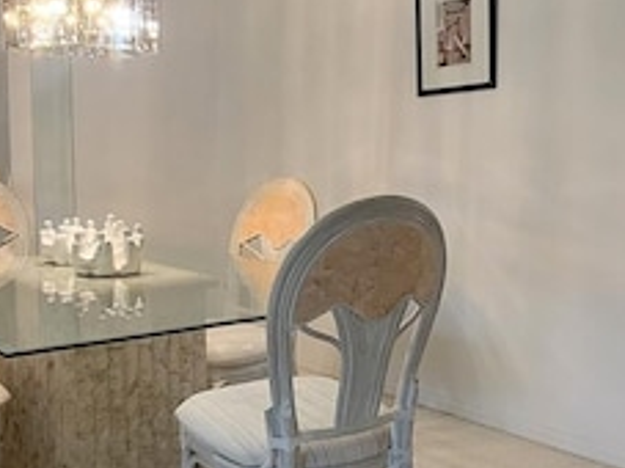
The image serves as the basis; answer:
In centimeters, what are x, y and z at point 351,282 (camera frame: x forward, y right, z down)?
(167, 8, 10)

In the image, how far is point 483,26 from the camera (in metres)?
3.21

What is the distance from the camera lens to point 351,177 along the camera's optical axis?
388cm

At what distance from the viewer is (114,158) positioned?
429cm

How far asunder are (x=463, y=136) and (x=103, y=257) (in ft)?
5.12

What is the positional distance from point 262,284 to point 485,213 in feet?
3.73

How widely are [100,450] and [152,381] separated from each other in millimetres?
247

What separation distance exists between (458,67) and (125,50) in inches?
52.5

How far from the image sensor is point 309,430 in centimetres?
182

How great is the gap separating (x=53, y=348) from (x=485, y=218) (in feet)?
6.56

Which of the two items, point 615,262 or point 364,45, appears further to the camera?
point 364,45

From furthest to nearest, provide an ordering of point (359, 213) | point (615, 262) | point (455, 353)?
point (455, 353)
point (615, 262)
point (359, 213)

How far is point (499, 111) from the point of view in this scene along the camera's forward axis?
10.5 ft

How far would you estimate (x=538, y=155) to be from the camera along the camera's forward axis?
3072 millimetres

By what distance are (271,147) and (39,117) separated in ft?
3.91

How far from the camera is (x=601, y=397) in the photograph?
2893 millimetres

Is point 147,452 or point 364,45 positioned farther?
point 364,45

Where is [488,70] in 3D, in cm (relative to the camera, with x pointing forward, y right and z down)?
(320, 70, -65)

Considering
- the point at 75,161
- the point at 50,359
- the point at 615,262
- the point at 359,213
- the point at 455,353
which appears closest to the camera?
the point at 359,213

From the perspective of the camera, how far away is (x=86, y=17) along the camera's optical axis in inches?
113

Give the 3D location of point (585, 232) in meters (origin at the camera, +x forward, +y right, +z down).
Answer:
(2.93, 0.99, 0.00)

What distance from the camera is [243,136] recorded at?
4.54 m

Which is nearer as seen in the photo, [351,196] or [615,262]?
[615,262]
